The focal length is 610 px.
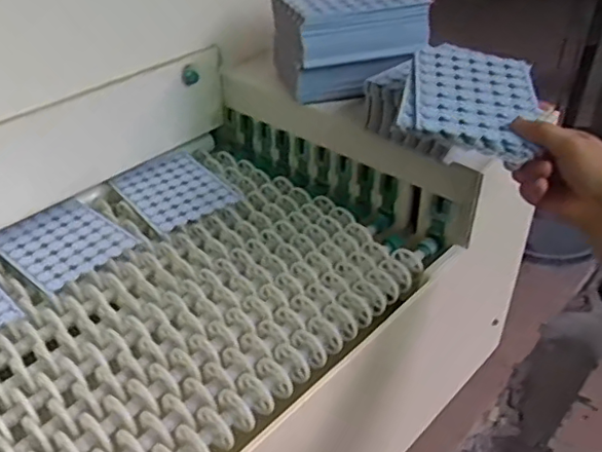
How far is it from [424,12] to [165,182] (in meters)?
0.39

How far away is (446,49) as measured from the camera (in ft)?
2.14

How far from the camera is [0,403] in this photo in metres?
0.54

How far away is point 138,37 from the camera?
2.850ft

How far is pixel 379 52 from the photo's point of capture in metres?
0.76

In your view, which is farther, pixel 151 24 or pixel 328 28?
pixel 151 24

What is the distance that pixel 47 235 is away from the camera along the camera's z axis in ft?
2.33

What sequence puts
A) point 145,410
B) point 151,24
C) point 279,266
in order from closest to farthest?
point 145,410, point 279,266, point 151,24

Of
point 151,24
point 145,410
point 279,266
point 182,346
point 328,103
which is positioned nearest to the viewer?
point 145,410

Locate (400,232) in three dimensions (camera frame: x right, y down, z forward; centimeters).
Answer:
(12.3, 0.8, 76.2)

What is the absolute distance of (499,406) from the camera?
65.84 inches

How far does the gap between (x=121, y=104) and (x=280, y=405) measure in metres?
0.45

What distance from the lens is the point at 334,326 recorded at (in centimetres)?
59.7

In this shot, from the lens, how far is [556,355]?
179.2 centimetres

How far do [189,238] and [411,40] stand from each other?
35.8cm

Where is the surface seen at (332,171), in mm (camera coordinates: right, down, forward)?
(41, -72, 798)

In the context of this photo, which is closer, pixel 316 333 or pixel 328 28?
pixel 316 333

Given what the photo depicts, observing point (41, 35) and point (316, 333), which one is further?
point (41, 35)

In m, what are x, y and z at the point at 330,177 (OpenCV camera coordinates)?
(0.039, -0.064, 0.806)

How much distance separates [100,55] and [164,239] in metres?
0.31

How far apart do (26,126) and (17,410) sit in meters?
0.40

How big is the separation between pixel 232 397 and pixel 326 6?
0.47 meters

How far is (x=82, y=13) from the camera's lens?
2.678ft
